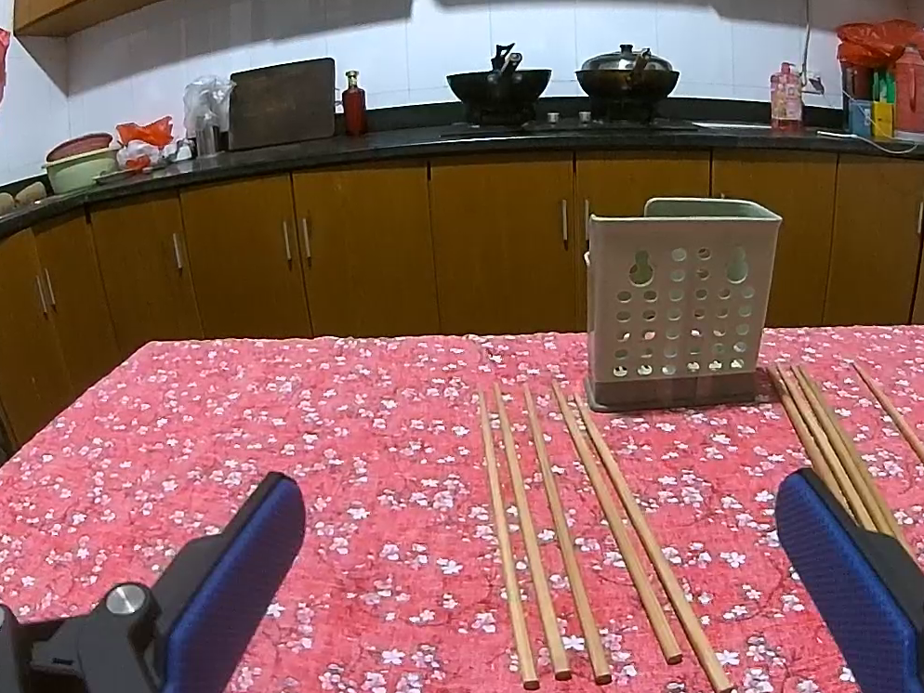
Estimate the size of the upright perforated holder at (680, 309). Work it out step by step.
Real size ≈ 15.8 cm
Edge pixels: (684, 197), (684, 408)
Apparent size = 408 - 197 = 211 px
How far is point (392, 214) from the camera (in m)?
1.455
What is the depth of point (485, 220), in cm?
148.3
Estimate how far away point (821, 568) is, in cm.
9.2
